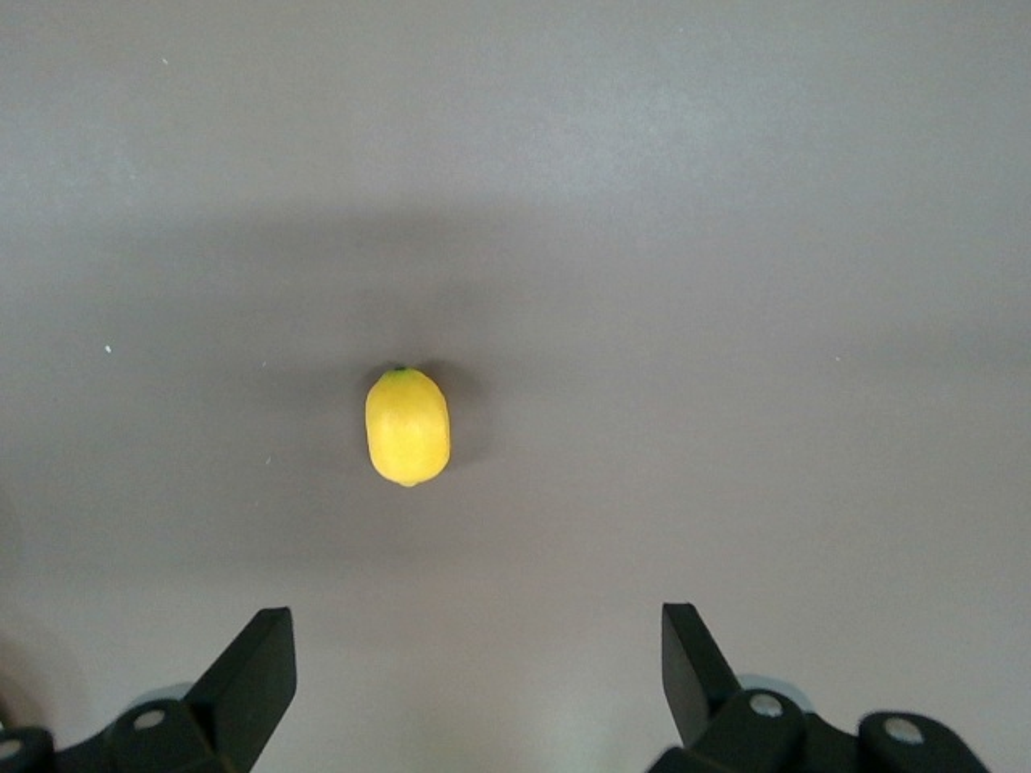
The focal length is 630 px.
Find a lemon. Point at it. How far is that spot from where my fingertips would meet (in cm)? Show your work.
Where the fingertips would meet: at (478, 615), depth ≈ 16.4 cm
Lemon: at (406, 409), depth ≈ 43.7 cm
Ahead = object depth - fingertip depth = 43.7 - 16.4 = 27.3 cm
Right of the fingertips ≈ -6.8 cm
Down from the fingertips ≈ -4.5 cm
Total distance = sqrt(ahead^2 + right^2 + down^2) = sqrt(27.3^2 + (-6.8)^2 + (-4.5)^2) = 28.5 cm
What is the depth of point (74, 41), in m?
0.412
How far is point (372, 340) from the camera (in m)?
0.478
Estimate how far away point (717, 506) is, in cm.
52.4
